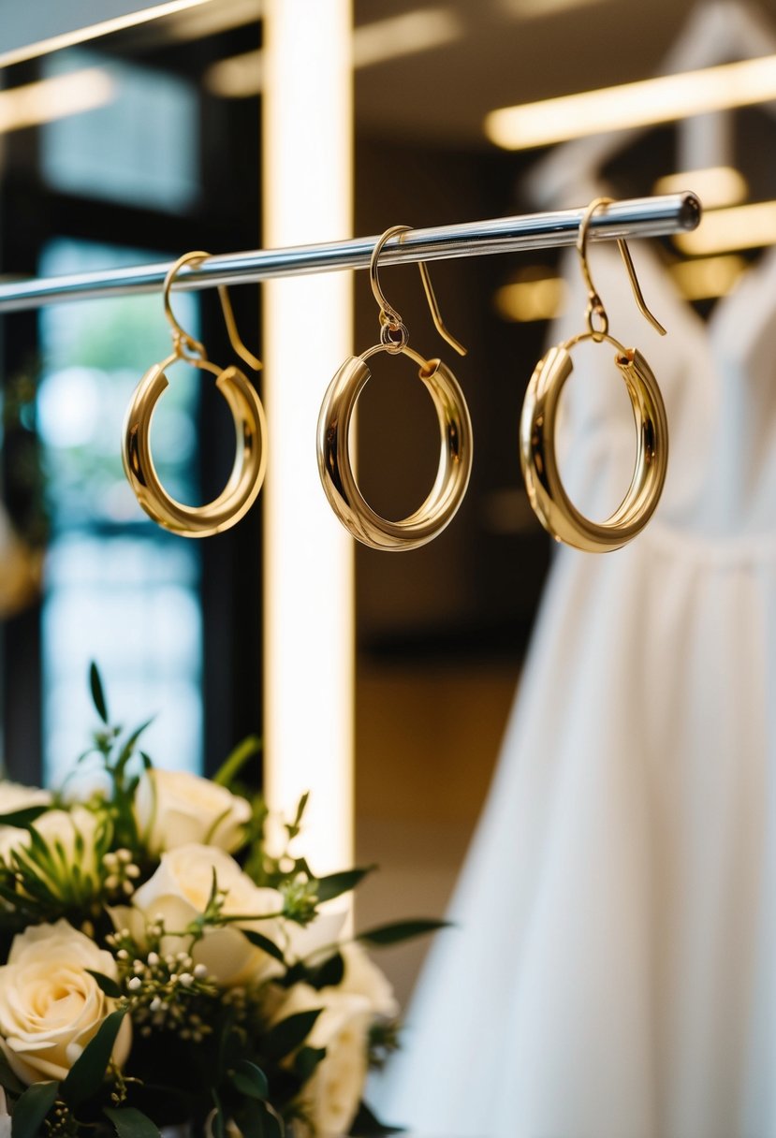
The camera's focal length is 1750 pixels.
Input: how long the gold hoop earring seen at 548,410 in real life
(in cm) Format: JSON
Output: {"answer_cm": 4.6}
Input: Teleop here, how wide is the gold hoop earring seen at 548,410 so I can set the jaws, in cm? Format: JSON
Output: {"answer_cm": 1.9}
Input: Tell me how far it is between the gold hoop earring seen at 548,410 and the earring ear wire hook seen at 589,280. (in cm) Format: JSON
Output: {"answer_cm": 1.9}
Input: Find the distance between the earring ear wire hook seen at 589,280 and the camera. (in cm) Format: JSON
Output: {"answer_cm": 22.8}
